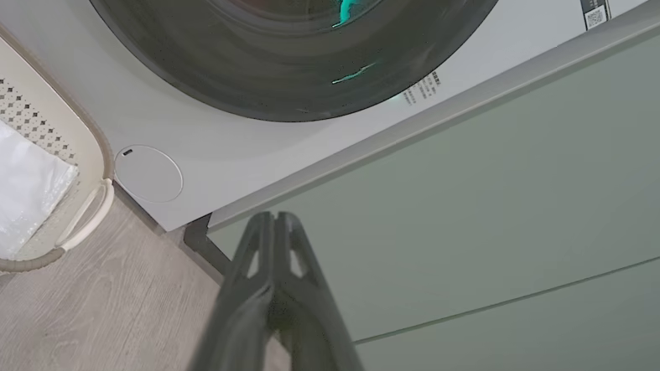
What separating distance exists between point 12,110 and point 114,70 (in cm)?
13.2

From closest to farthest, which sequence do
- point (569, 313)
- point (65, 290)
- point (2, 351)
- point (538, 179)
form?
point (2, 351) → point (65, 290) → point (538, 179) → point (569, 313)

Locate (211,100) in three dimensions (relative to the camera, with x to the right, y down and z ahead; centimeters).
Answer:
(-14.8, -10.7, 50.3)

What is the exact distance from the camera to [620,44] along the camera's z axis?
509mm

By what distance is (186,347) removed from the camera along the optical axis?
2.220ft

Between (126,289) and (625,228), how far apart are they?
784 millimetres

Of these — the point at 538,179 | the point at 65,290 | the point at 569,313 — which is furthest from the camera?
the point at 569,313

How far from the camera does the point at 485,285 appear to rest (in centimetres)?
77.7

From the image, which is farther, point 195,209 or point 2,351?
point 195,209

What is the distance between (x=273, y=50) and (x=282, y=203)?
260 mm

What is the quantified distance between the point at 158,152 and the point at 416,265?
474 mm

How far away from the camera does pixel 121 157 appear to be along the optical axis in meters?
0.610

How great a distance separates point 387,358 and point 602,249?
1.571 ft

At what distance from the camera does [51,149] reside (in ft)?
1.602

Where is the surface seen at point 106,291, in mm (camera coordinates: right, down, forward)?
(-326, 156, 574)

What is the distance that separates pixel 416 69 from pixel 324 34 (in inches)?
4.46

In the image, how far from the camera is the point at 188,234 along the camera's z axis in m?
0.769

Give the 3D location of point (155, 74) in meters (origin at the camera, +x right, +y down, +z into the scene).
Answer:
(-0.214, -0.138, 0.484)

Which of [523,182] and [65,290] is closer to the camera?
[65,290]

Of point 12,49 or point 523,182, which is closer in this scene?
point 12,49

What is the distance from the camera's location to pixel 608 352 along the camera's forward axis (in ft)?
2.983

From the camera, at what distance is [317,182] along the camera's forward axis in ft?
2.088

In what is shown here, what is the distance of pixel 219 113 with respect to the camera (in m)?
0.558
